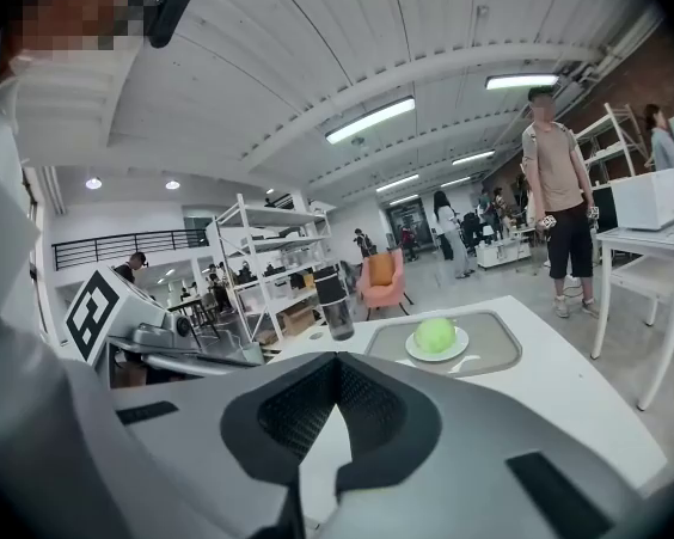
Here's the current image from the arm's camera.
the point at <265, 161> further than 4 metres from cam
Answer in JSON.
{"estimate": false}

How far is the point at <398, 191> from where the picture was taken? Answer in meters. Answer in JSON.
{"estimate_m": 5.00}

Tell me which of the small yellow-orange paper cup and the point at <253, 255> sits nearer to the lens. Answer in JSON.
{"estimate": null}

What is the direct line distance between the point at <467, 356> and the vegetable at <434, 335>? Answer in meters. Answer in JSON.
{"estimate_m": 0.09}

